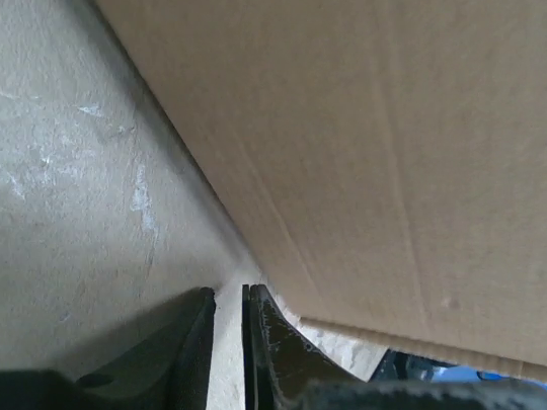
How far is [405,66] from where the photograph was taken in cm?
7.3

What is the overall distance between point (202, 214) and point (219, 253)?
18mm

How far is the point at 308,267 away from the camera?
15.0cm

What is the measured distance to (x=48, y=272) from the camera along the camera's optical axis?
0.102 m

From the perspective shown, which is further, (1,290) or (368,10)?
(1,290)

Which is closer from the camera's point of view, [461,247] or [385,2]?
[385,2]

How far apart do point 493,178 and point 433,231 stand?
0.024 metres

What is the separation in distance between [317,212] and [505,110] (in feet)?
0.191

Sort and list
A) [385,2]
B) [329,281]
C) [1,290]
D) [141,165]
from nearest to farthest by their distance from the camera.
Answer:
[385,2] < [1,290] < [141,165] < [329,281]

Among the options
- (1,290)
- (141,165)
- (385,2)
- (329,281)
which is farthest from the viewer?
(329,281)

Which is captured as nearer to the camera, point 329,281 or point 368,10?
point 368,10

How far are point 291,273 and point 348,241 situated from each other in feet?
0.139

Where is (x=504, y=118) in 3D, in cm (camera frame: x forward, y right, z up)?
(7.3, 3.8, 1.4)

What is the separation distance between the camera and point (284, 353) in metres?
0.087

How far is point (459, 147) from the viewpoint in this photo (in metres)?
0.082

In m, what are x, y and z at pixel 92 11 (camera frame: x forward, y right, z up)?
(0.097, -0.041, 0.043)

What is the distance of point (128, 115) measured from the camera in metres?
0.110

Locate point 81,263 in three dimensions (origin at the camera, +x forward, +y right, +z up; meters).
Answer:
(0.109, -0.049, -0.015)

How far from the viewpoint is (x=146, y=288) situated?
127 millimetres

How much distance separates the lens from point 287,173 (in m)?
0.113

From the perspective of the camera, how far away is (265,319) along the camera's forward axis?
108 mm

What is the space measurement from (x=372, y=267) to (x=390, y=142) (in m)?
0.052
